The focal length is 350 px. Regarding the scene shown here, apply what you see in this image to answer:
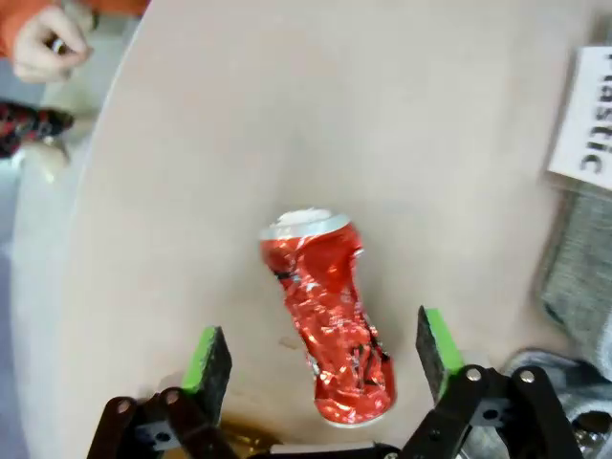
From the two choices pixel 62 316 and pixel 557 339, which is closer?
pixel 557 339

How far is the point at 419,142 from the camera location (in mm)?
206

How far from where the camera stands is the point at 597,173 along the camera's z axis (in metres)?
0.155

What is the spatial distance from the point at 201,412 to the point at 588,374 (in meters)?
0.294

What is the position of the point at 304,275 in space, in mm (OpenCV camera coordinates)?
(-1, 21, 180)

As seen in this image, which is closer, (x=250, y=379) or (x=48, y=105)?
(x=250, y=379)

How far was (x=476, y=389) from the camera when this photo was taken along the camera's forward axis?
8.7 cm

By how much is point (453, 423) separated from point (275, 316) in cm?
16.4

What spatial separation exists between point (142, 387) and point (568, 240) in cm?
34.2

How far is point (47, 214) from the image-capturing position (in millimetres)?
1175

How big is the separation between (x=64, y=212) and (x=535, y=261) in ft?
4.903

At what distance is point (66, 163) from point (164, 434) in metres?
1.417

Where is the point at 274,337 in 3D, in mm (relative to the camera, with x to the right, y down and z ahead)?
(-21, 70, 231)

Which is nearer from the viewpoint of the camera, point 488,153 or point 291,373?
point 488,153

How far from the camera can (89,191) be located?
224 millimetres

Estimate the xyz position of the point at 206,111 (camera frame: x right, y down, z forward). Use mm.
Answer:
(-65, -81, 210)

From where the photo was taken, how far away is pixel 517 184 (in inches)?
8.06

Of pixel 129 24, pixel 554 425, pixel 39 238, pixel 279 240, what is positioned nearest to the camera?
pixel 554 425

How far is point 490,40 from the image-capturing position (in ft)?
0.627

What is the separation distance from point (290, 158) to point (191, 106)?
7.6cm

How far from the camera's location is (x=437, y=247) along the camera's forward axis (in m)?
0.215

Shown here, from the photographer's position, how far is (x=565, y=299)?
177mm

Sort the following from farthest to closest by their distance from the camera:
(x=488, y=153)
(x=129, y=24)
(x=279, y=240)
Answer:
(x=129, y=24) > (x=488, y=153) > (x=279, y=240)
